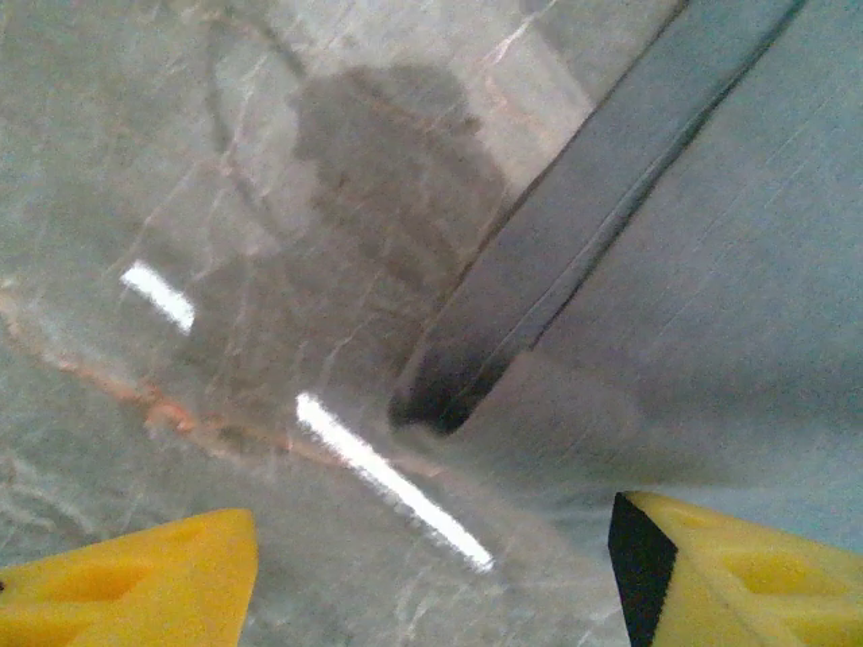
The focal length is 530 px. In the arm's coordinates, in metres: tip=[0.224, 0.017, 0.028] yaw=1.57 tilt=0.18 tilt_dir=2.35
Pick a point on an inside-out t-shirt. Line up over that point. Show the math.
Inside-out t-shirt: pixel (728, 310)
Spot straight below the gripper: (420, 459)
Offset right in the image ≈ 0.064 m
Offset up in the image ≈ 0.030 m
Image right, in the arm's axes = (cos(yaw), sin(yaw)) = (cos(1.57), sin(1.57)) = (0.001, 1.000)
Image up, in the arm's axes = (-sin(yaw), cos(yaw)) = (-1.000, 0.001)
Move = offset right · image right + offset up · image up = 0.064 · (0.001, 1.000) + 0.030 · (-1.000, 0.001) = (-0.030, 0.064) m
New position = tip + move = (0.224, 0.017) + (-0.030, 0.064) = (0.194, 0.081) m
Distance to move = √((-0.030)² + 0.064²) = 0.071 m
Lined up before the move (within 0.02 m)? 0.071 ≥ 0.02, so no
